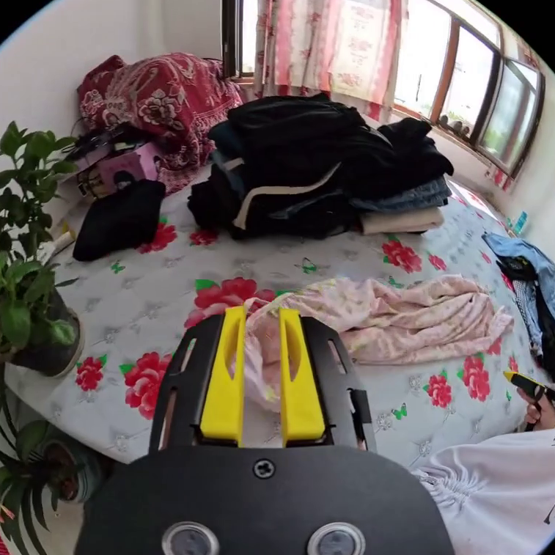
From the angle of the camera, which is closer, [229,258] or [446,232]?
[229,258]

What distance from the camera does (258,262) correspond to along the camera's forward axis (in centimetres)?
48.9

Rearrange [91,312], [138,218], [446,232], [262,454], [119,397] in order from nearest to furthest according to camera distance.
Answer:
[262,454] → [119,397] → [91,312] → [138,218] → [446,232]

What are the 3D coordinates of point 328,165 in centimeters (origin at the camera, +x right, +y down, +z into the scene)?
(10.9, -24.3, 40.8)

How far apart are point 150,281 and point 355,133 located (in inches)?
22.57

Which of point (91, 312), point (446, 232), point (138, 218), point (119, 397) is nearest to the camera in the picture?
point (119, 397)

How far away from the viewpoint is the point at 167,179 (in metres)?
0.702

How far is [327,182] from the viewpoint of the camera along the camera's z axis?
0.466 metres

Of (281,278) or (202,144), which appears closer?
(281,278)

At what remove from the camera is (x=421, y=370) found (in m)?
0.348

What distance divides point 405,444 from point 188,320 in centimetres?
48.7

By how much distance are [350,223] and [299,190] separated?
0.931ft

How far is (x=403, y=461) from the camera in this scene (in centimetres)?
22.8

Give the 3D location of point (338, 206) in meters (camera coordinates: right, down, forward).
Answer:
(0.162, -0.193, 0.530)

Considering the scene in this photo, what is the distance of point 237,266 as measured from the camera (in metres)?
0.476

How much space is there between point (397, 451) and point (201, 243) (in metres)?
0.637

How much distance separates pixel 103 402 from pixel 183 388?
396 millimetres

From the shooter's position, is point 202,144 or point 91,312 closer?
point 91,312

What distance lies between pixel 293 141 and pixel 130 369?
53.3 cm

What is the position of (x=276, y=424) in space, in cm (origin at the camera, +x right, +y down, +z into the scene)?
(0.1, 23.0, 27.2)

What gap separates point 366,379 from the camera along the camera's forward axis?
1.099ft

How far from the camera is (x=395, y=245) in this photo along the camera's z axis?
1.956ft

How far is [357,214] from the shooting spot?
0.602 m
